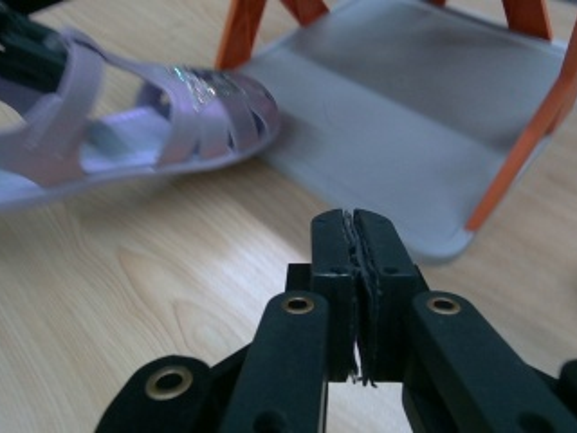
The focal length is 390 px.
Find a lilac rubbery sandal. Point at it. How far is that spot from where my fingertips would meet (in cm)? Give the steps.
Where the fingertips would meet: pixel (345, 239), depth ≈ 11.2 cm
Lilac rubbery sandal: pixel (35, 161), depth ≈ 18.6 cm
Ahead = object depth - fingertip depth = 18.6 - 11.2 = 7.4 cm
Right of the fingertips ≈ -14.2 cm
Down from the fingertips ≈ -3.3 cm
Distance = sqrt(ahead^2 + right^2 + down^2) = sqrt(7.4^2 + (-14.2)^2 + (-3.3)^2) = 16.3 cm
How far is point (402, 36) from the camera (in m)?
0.359
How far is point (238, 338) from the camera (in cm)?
20.8
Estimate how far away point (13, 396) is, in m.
0.196
